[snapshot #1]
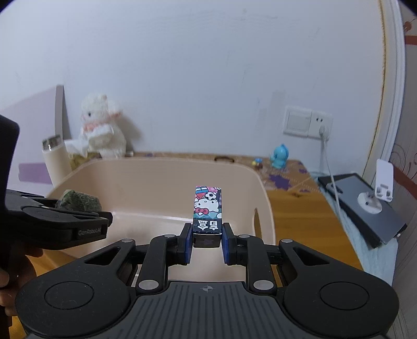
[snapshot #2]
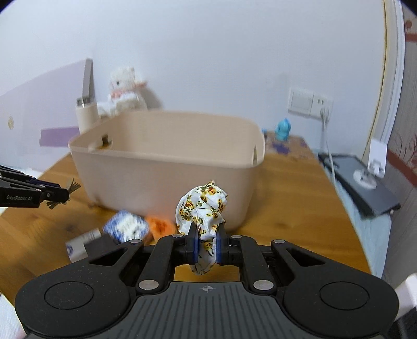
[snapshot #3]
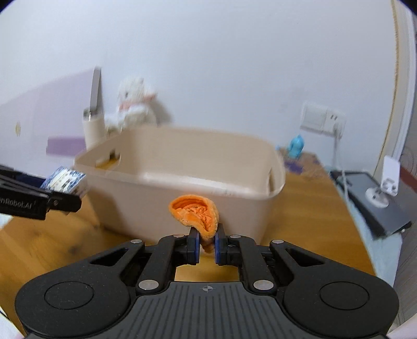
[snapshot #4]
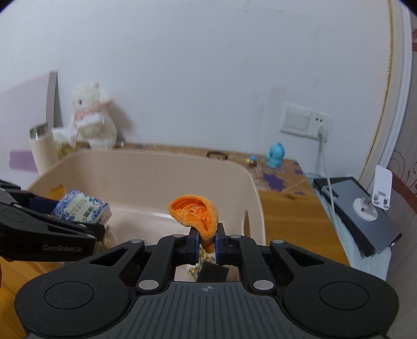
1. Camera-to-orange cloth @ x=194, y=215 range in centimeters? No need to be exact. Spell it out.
Thirteen centimetres.
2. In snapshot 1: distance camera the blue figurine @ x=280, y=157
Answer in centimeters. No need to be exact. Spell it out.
Fifty-two centimetres.
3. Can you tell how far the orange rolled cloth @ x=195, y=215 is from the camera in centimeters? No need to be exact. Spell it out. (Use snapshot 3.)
Thirteen centimetres.
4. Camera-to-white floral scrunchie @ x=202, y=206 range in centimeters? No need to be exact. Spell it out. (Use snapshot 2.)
Fourteen centimetres.
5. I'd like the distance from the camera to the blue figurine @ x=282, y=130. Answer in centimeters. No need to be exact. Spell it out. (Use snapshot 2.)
Fifty-eight centimetres.
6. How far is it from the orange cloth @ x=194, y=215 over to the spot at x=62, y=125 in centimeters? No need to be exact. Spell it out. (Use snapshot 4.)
Seventy-five centimetres.
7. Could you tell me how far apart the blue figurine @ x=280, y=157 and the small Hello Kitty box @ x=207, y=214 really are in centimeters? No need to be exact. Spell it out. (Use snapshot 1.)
Forty-five centimetres.
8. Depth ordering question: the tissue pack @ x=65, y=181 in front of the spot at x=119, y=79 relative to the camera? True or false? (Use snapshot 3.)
True.
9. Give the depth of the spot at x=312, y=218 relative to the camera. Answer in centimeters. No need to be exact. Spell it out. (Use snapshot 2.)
Thirty centimetres.
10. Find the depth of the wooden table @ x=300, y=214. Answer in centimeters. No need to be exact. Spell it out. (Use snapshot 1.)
Thirty-seven centimetres.
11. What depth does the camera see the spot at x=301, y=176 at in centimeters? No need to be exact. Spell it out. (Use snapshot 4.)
Fifty centimetres.
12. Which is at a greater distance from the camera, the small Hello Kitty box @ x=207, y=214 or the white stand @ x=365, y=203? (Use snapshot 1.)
The white stand.
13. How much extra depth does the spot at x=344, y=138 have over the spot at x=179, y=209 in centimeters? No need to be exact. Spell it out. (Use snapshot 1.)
Twenty centimetres.
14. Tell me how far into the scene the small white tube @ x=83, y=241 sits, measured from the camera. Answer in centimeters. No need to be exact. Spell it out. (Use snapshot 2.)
Twenty-two centimetres.
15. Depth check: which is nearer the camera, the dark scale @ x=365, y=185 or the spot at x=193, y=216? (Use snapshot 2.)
The spot at x=193, y=216.
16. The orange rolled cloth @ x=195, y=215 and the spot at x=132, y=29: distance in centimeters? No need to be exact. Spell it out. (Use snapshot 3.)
Seventy-five centimetres.
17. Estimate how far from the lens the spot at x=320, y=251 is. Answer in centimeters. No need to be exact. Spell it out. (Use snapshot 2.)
Twenty-five centimetres.
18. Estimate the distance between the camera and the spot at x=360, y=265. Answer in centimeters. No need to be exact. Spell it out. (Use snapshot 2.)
Twenty-one centimetres.
